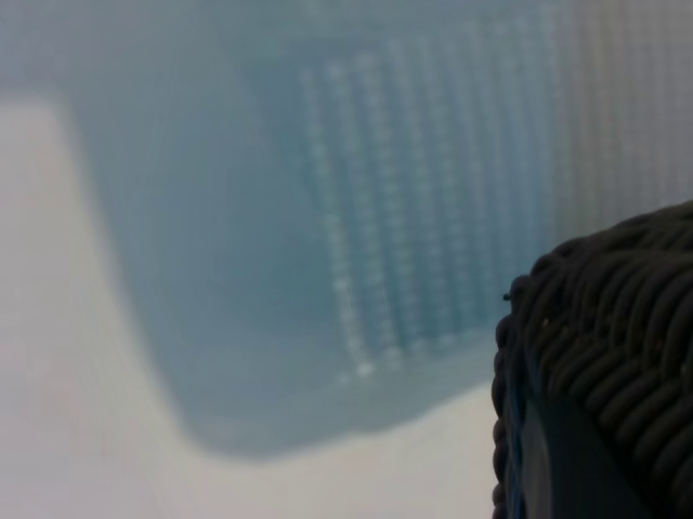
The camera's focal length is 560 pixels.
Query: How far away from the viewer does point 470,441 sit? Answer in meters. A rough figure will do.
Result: 0.20 metres
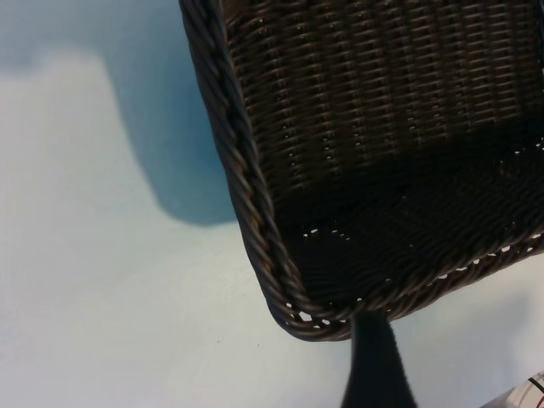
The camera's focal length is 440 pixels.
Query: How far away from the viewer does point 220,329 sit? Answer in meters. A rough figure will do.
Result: 0.22 metres
